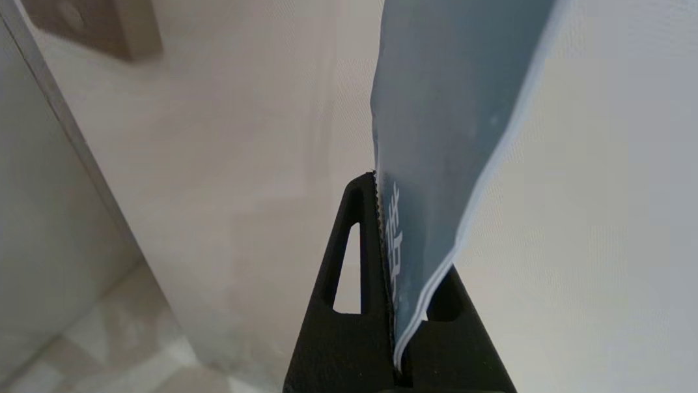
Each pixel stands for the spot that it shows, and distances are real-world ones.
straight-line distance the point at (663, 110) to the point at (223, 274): 44 cm.
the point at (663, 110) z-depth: 16 cm.
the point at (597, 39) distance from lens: 16 cm.
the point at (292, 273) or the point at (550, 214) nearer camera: The point at (550, 214).
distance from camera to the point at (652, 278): 22 cm.
